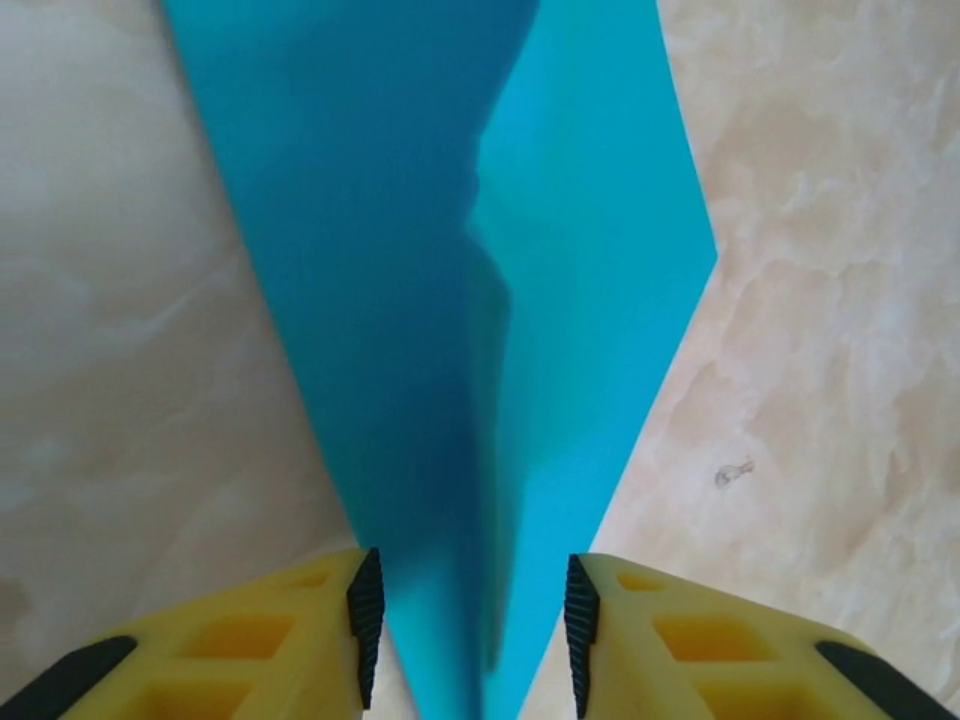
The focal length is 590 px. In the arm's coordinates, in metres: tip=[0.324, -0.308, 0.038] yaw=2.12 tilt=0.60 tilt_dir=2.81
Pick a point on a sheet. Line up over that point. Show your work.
Sheet: at (600, 225)
Where the gripper would land: (423, 537)
Gap right in the picture ≈ 0.039 m
Gap up in the picture ≈ 0.060 m
Picture right, in the arm's axes = (cos(yaw), sin(yaw)) = (cos(2.12), sin(2.12)) = (-0.522, 0.853)
Picture up, in the arm's axes = (-sin(yaw), cos(yaw)) = (-0.853, -0.522)
Move = gap right × picture right + gap up × picture up = 0.039 × (-0.522, 0.853) + 0.060 × (-0.853, -0.522) = (-0.072, 0.002) m
Goal = tip + move = (0.324, -0.308) + (-0.072, 0.002) = (0.252, -0.306) m
Distance to move = √((-0.072)² + 0.002²) = 0.072 m
Lined up already (within 0.02 m)? 0.072 ≥ 0.02, so no
